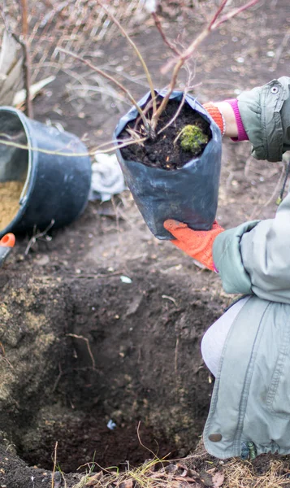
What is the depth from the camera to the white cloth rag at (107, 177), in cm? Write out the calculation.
Opposite edges: (106, 153), (106, 201)
True span parallel to the image plane ≈ 27.2 cm
Span in pixels = 201 - 153 = 48 px
Focal length ≈ 460 px
Depth = focal length · true span / span in pixels = 460 · 27.2 / 48 = 260.7 cm
